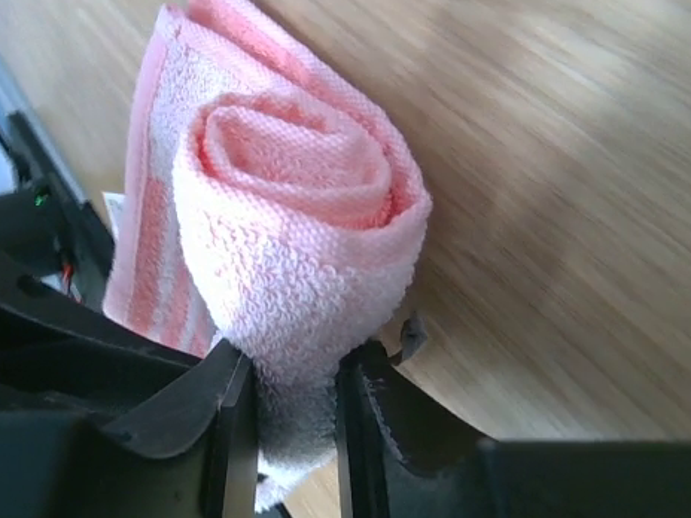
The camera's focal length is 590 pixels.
### Find the distance between the rolled striped towel at 294,204 and the camera. Report lengths in meters. Round it. Reply in plain English.
The rolled striped towel at 294,204 lies at roughly 0.11 m from the camera.

### Which is more close to camera, point 550,87 or point 392,12? Reply in plain English.
From the camera's viewpoint, the closer of point 550,87 and point 392,12 is point 550,87.

### Tell me how far into the scene point 581,228 sits, measured from the camera. Report lengths in meters. Round it. Reply in plain English.
The z-distance from the camera to point 581,228 is 0.10 m.

### Say the depth of point 569,11. Report lengths in meters. Round it. Reply in plain English.
The distance between the camera and point 569,11 comes out to 0.10 m.

